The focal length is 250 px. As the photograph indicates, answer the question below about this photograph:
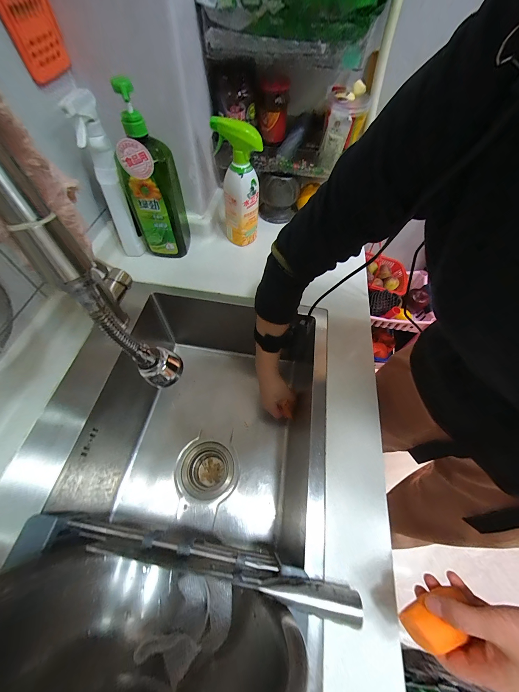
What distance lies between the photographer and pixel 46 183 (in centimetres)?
16.5

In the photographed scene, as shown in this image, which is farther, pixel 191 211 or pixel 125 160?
pixel 191 211

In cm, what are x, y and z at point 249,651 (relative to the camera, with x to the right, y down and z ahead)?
(-1.1, 34.5, 28.4)

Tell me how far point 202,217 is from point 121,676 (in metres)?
0.738

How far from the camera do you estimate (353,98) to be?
0.490 m

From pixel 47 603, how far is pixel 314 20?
833 millimetres

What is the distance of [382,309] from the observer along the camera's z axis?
76.6 centimetres

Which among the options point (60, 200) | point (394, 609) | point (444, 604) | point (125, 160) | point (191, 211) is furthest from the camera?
point (191, 211)

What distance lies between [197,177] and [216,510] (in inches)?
27.58

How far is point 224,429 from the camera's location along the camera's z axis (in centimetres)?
59.0

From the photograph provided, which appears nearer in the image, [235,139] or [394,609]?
[394,609]

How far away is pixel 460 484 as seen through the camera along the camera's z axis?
45.8 cm

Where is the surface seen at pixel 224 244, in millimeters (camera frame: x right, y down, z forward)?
(-85, -250, 620)

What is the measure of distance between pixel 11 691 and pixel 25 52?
0.712 meters

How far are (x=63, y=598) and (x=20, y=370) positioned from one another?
307 mm

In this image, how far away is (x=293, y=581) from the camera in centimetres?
29.3

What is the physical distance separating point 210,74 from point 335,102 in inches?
9.45

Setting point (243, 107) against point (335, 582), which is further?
point (243, 107)

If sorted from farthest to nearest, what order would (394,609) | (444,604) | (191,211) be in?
(191,211) > (394,609) > (444,604)

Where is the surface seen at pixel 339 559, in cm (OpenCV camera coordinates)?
(10.2, 27.2, 32.1)

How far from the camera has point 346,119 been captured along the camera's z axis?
49.8 cm

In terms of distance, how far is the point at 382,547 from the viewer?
32.8 centimetres

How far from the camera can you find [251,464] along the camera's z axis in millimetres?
553
